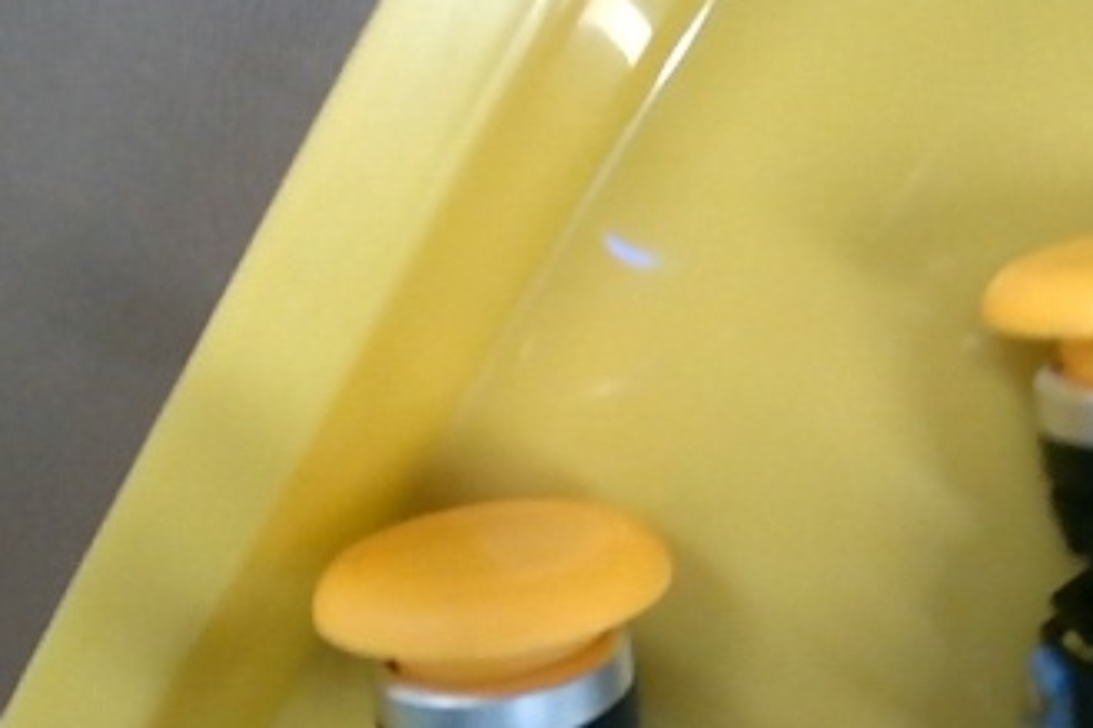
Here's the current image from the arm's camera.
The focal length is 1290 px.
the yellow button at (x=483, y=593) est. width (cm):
3.6
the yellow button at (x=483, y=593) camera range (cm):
13.2
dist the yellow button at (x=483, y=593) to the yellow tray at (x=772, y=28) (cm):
7.3
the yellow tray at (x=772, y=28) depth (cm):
14.7
